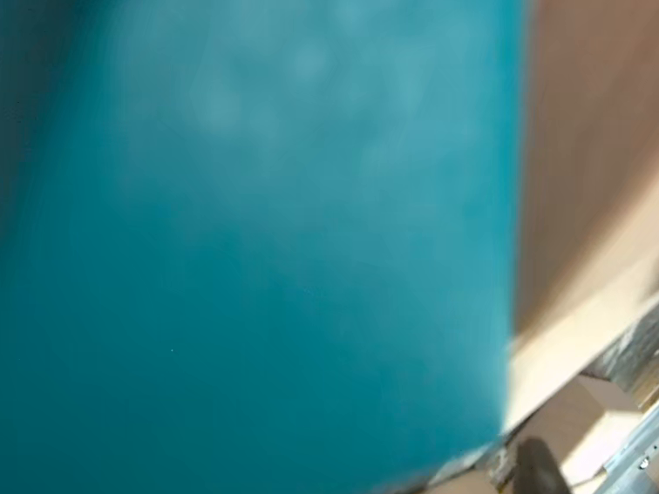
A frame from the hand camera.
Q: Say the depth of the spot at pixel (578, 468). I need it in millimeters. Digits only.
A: 175
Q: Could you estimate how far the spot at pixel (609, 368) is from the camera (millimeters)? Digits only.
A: 194
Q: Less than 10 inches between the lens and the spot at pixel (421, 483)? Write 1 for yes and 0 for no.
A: 1
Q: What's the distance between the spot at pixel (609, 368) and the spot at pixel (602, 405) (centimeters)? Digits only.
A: 3.9
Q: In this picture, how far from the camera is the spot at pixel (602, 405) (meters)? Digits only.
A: 0.160
